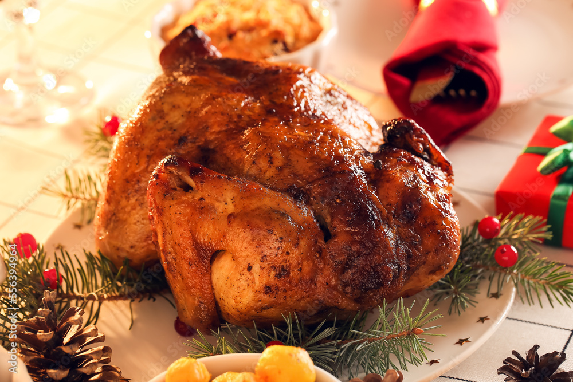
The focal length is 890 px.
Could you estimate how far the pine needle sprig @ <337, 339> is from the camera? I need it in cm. 52.5 cm.
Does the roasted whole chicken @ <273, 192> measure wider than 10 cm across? Yep.
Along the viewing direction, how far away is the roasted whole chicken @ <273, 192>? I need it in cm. 51.5 cm.
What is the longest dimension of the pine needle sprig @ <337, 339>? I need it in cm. 14.5 cm.
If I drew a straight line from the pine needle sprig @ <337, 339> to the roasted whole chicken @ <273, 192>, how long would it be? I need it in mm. 95 mm.
